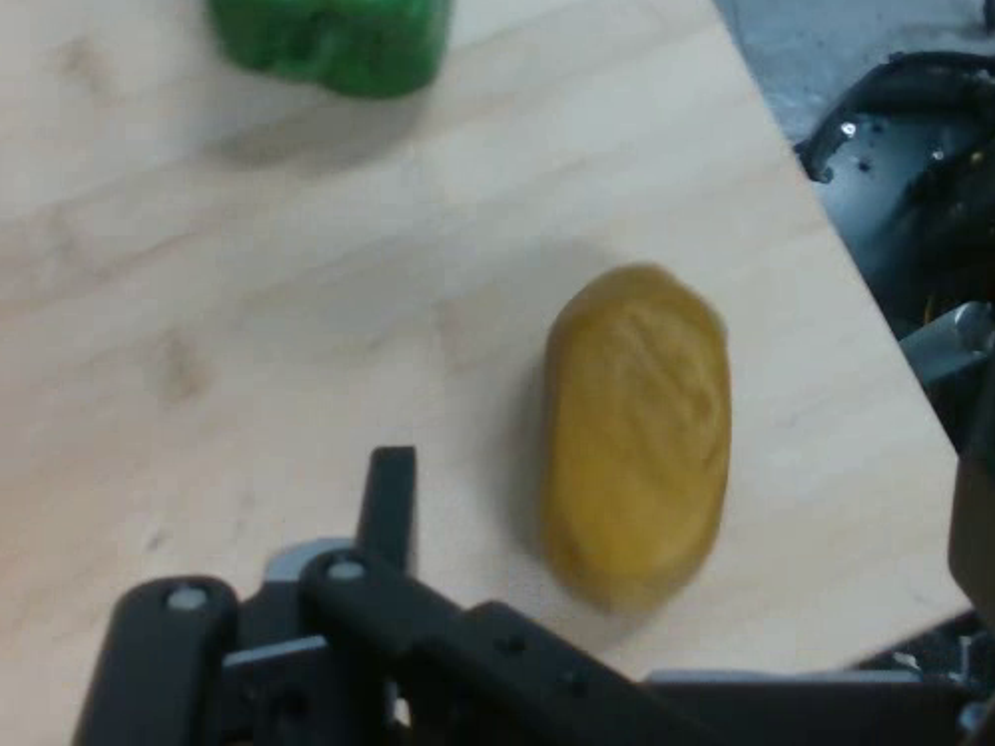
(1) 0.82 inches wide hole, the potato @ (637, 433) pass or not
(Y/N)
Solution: N
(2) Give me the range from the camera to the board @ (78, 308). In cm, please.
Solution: Maybe 35 centimeters.
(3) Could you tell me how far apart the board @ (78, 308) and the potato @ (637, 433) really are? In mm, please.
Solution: roughly 166 millimeters
